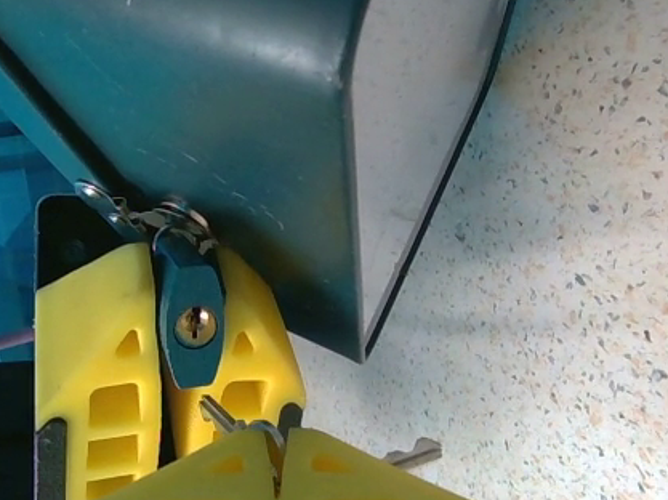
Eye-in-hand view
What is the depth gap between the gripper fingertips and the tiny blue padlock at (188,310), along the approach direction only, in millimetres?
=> 33 millimetres
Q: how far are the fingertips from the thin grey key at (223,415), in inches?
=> 1.6 inches
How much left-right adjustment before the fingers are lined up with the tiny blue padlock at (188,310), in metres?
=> Left: 0.017 metres
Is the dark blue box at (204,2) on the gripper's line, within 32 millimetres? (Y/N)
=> N
